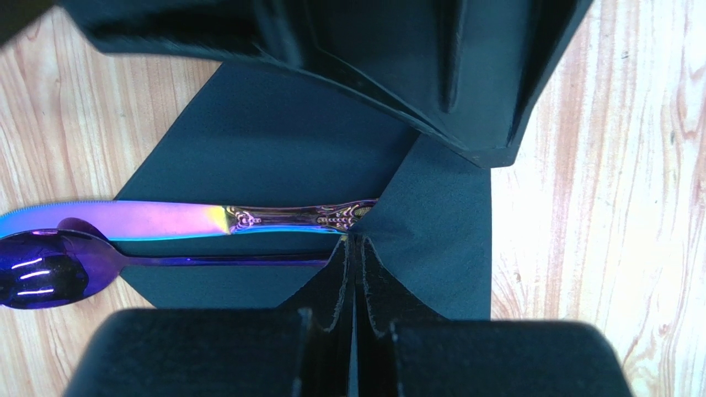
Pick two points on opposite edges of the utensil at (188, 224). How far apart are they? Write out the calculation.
Real span ≈ 1.6 cm
Endpoints: (188, 203), (188, 237)
Apparent span = 237 - 203 = 34 px
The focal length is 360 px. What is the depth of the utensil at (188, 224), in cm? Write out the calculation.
Distance = focal length × real span / apparent span = 360 × 1.6 / 34 = 16.9 cm
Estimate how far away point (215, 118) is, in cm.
16.0
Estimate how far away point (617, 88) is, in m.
0.151
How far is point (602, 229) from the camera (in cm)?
16.3
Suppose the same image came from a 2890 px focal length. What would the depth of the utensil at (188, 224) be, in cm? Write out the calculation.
Distance = focal length × real span / apparent span = 2890 × 1.6 / 34 = 136.0 cm
